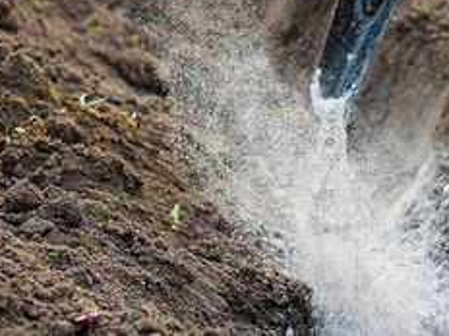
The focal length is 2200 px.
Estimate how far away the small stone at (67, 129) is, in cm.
219.9
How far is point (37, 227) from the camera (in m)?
2.089
